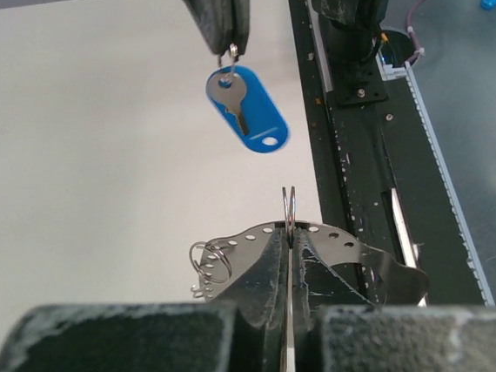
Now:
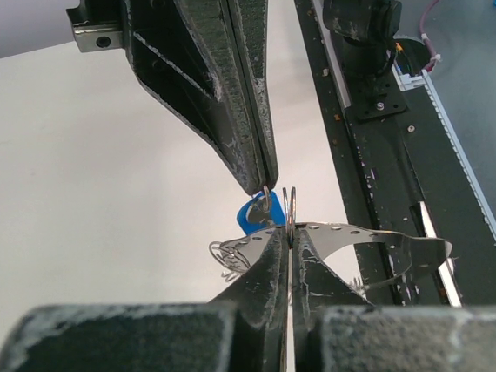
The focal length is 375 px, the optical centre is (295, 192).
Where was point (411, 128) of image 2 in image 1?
[389, 117]
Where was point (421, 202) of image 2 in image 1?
[392, 189]
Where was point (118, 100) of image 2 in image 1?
[98, 66]
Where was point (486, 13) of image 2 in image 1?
[473, 13]
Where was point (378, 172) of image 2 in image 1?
[353, 157]
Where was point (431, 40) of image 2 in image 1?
[416, 33]
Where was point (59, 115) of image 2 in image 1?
[35, 76]
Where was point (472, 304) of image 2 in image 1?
[432, 289]
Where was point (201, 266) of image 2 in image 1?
[169, 236]
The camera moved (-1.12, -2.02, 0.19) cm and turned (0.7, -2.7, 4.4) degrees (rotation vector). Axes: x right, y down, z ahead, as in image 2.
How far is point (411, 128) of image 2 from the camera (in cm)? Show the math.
Same point in image 1: (389, 117)
Lens distortion: small
With the camera's turn undone = (389, 117) rotated by (-0.7, 2.7, -4.4) degrees = (402, 113)
Shift in y = 113 - 128 = -15 px
Pixels from centre = 113 - 192 = -79 px
Depth = (focal length * move down - pixels from centre * move ahead) / shift = (375 * (-2.02) - (-79) * 0.19) / (-15) = (-757.5 - (-15.01)) / (-15) = -742.49 / (-15) = 49.5 cm
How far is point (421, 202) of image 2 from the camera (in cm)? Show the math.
Same point in image 1: (392, 189)
Lens distortion: small
With the camera's turn undone = (392, 189) rotated by (-0.7, 2.7, -4.4) degrees = (411, 185)
Shift in y = 185 - 202 = -17 px
Pixels from centre = 185 - 192 = -7 px
Depth = (focal length * move down - pixels from centre * move ahead) / shift = (375 * (-2.02) - (-7) * 0.19) / (-17) = (-757.5 - (-1.33)) / (-17) = -756.17 / (-17) = 44.5 cm
